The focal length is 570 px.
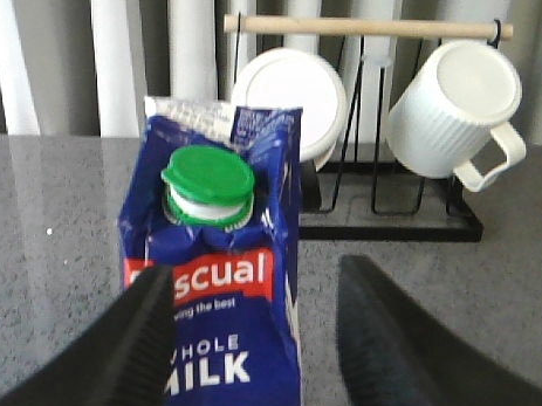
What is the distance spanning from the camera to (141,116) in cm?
65.4

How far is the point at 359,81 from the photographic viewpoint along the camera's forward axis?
481mm

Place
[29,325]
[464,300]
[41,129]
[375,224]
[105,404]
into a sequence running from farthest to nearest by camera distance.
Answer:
[41,129]
[375,224]
[464,300]
[29,325]
[105,404]

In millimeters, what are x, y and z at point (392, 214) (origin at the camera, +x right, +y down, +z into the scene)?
(113, 11, 535)

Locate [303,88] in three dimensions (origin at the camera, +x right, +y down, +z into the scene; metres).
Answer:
(0.024, -0.083, 0.412)

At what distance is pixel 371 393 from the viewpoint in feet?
0.32

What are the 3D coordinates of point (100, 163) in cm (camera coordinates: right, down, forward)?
(-18.2, -4.2, 61.0)

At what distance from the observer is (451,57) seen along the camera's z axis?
0.44 metres

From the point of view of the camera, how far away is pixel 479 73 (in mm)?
435

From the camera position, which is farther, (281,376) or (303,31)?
(303,31)

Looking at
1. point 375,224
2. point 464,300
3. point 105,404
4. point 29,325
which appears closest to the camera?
point 105,404

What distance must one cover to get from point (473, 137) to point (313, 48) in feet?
0.70

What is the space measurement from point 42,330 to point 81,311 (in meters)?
0.03

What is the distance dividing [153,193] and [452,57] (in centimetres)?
32.1

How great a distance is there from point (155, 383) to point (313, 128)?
325mm

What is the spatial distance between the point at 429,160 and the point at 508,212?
13.7 cm

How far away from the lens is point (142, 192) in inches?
7.51

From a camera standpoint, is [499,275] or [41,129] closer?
[499,275]

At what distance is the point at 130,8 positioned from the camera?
59.0 centimetres

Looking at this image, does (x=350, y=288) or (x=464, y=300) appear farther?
(x=464, y=300)

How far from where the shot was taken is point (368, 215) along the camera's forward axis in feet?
1.76

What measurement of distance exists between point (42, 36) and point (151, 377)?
0.60 metres

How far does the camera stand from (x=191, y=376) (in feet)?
0.67
